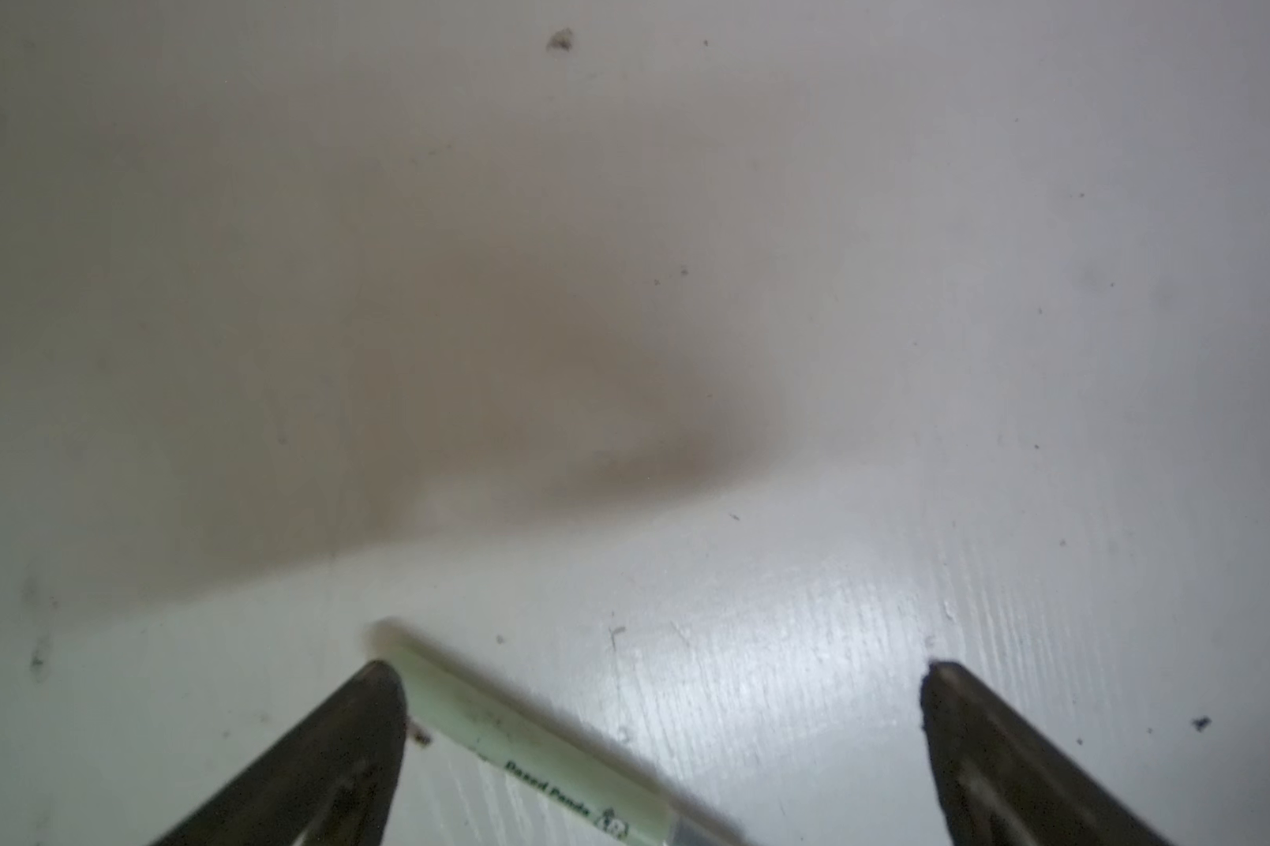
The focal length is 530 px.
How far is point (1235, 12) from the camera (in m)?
0.143
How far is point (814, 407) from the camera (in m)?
0.135
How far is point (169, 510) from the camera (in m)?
0.117
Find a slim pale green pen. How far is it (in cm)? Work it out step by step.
Pixel: (623, 805)
Edges: (536, 790), (568, 739)
Apparent span = √((568 - 536)² + (790 - 739)²) = 60 px
Physical span ≈ 1.5 cm
Depth = focal length × physical span / apparent span = 530 × 1.5 / 60 = 13.2 cm
